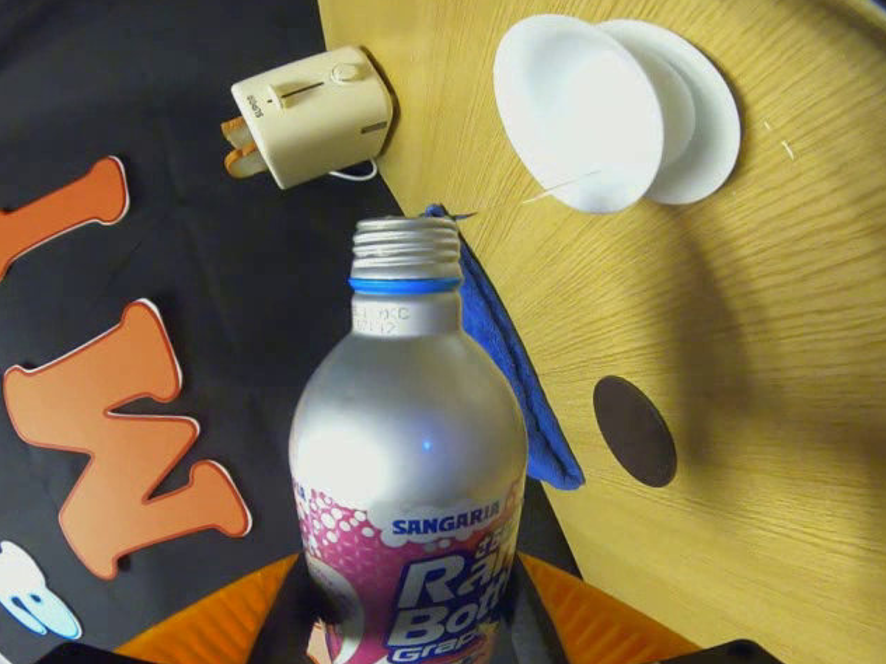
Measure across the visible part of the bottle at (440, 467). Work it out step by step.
Physical size: about 5.2 cm
Endpoints: (294, 478), (524, 462)
Size in pixels = sqrt((524 - 294)^2 + (478 - 462)^2) = 231 px
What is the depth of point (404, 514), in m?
0.086
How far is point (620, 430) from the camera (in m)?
0.314
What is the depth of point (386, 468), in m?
0.086
